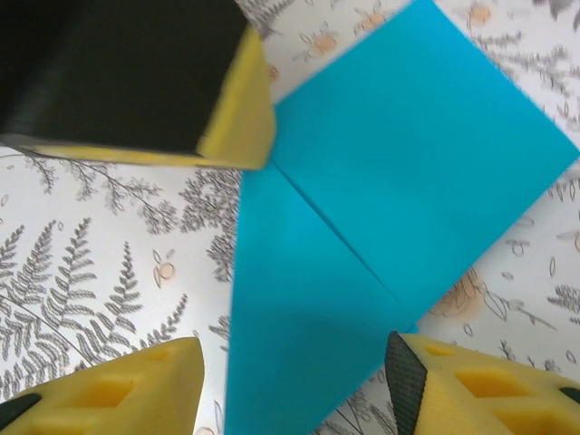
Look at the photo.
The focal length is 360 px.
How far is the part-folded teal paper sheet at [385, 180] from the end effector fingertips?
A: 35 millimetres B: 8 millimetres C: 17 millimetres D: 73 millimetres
D
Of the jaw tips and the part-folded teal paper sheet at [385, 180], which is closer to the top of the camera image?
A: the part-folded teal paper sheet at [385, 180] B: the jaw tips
A
